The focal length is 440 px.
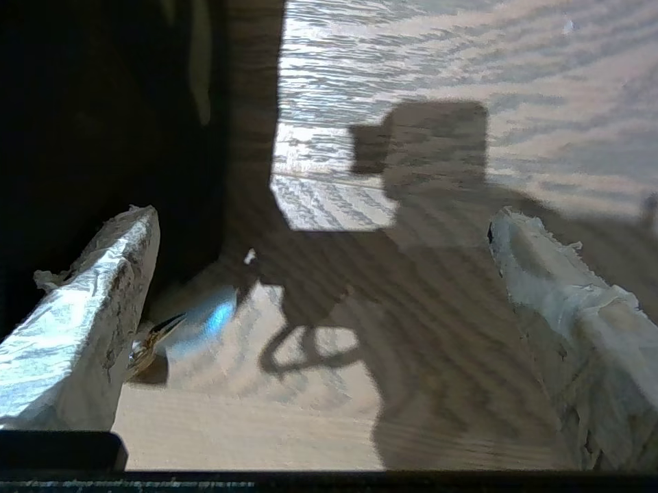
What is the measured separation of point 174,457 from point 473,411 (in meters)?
0.196

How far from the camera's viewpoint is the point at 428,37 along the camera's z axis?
246 mm

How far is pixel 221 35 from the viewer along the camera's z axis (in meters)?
0.237

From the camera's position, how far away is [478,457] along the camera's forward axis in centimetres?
28.9

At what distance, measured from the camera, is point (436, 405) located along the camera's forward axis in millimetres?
282

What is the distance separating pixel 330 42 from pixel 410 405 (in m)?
0.220

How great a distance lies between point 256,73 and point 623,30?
0.197 metres

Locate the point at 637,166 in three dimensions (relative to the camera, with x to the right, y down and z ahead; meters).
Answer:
(0.171, -0.045, 0.261)

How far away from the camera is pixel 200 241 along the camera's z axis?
0.257 metres

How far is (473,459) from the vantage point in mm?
289

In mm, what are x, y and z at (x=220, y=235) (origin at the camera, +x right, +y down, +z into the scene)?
(-65, -7, 261)

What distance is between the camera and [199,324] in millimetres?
271

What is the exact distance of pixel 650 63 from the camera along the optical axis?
0.252 metres

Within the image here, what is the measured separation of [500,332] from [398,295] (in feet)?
0.214

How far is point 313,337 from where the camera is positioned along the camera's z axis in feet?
0.895

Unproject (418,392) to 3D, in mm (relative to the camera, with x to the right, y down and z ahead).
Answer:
(55, 91, 280)

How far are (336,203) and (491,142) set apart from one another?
0.305ft

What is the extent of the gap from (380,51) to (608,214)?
0.522 ft
